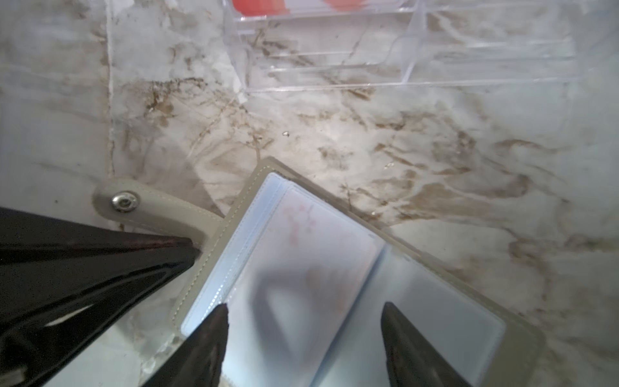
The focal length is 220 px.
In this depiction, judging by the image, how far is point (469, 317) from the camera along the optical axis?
102 millimetres

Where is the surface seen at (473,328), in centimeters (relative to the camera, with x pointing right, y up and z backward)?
(7.9, -5.9, -10.1)

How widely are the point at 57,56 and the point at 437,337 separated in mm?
288

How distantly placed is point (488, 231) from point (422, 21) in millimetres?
123

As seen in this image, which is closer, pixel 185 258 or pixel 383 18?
pixel 185 258

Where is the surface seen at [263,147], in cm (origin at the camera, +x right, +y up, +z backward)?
(-2.5, 2.6, -13.3)

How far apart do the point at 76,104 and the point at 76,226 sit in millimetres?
109

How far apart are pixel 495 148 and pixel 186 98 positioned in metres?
0.188

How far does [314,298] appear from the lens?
0.111m

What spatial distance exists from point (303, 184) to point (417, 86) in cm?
8.8

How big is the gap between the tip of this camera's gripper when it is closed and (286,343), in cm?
2.7

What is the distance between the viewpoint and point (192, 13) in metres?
0.148

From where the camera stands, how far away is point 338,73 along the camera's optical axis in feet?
0.442

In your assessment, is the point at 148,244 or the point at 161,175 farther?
the point at 161,175

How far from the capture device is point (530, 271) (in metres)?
0.113

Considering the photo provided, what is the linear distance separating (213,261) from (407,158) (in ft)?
0.405

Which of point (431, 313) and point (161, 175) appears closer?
point (431, 313)

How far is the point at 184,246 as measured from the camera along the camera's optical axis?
11.8 cm

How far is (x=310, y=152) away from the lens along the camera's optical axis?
0.130 m

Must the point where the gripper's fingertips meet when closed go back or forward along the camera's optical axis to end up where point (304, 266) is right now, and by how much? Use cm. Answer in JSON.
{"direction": "forward", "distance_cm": 1.8}

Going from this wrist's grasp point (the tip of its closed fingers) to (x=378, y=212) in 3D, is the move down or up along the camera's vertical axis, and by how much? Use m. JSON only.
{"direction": "up", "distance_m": 0.040}

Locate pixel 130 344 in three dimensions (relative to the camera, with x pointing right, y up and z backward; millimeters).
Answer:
(-100, -82, -124)

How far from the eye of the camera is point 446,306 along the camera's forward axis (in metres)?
0.104

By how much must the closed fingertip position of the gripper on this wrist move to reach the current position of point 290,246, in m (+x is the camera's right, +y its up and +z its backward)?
(-0.008, 0.024, -0.020)

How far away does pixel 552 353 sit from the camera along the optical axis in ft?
0.355
